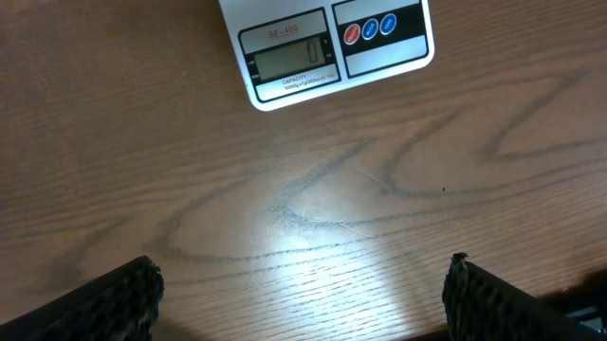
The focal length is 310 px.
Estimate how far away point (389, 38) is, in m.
0.237
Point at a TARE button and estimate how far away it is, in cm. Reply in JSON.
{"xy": [389, 22], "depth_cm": 23.4}
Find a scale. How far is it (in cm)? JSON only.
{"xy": [319, 46], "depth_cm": 23.5}
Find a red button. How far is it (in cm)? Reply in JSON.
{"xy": [353, 32], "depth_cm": 23.4}
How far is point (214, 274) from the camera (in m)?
0.278
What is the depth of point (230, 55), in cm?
25.1
